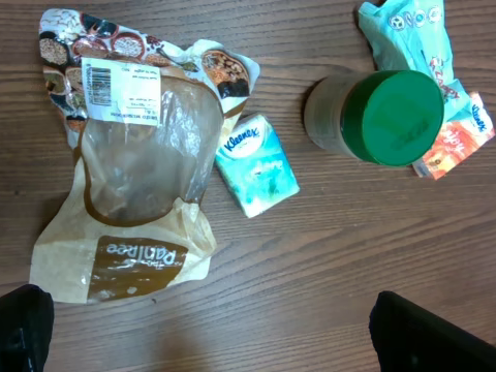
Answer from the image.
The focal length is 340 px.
Question: If a line-scan sensor read this frame column by column starting from the right edge, which would it capture first, the teal tissue pack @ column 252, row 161 or the green-lidded jar?
Answer: the green-lidded jar

Question: Which sits closer to the frame's right border: the teal tissue pack or the green-lidded jar?
Answer: the green-lidded jar

